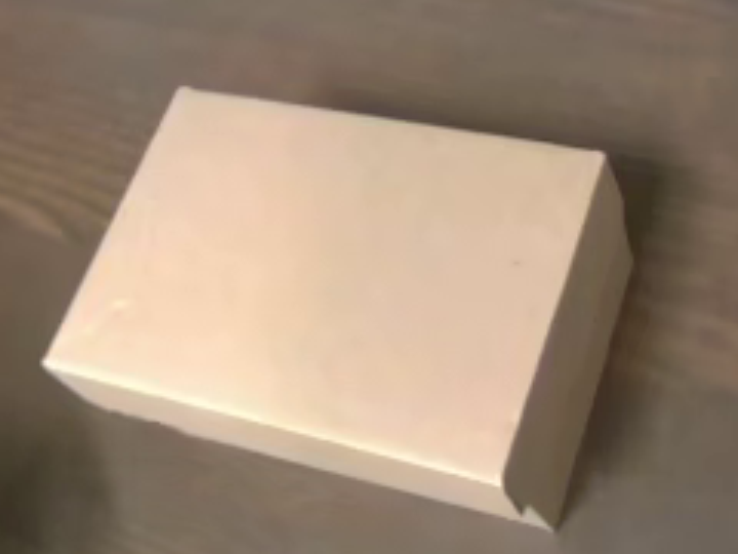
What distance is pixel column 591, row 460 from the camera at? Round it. 43 cm.
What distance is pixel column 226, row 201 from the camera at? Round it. 42 cm.
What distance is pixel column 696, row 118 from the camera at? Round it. 48 cm.
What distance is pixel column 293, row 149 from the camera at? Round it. 43 cm.
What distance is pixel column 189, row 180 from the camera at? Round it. 44 cm.
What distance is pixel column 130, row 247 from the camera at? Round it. 43 cm.
